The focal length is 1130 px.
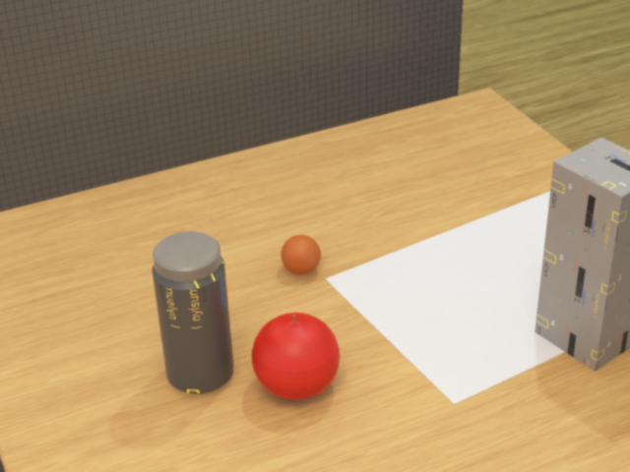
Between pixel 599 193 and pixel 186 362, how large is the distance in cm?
39.8

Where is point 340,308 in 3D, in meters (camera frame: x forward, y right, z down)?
(1.156, 0.026, 0.074)

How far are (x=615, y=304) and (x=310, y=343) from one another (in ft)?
0.927

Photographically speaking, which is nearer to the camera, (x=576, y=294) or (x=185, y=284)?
(x=185, y=284)

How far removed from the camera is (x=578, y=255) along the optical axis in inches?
40.20

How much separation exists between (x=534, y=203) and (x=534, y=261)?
0.114 meters

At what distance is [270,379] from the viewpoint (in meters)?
1.011

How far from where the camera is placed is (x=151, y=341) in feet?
3.676

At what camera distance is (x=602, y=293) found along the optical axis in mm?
1015

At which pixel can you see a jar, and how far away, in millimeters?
(193, 312), 993 millimeters

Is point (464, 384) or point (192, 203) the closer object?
point (464, 384)

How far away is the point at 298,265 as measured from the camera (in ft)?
3.869

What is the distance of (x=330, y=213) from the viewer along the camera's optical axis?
4.257ft

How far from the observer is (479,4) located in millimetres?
3749

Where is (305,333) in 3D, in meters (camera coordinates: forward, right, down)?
(1.010, -0.008, 0.088)

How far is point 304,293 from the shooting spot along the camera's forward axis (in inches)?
46.35

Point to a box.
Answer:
(588, 256)

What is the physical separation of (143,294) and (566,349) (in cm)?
43.7

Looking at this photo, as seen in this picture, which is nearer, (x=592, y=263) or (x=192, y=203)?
(x=592, y=263)
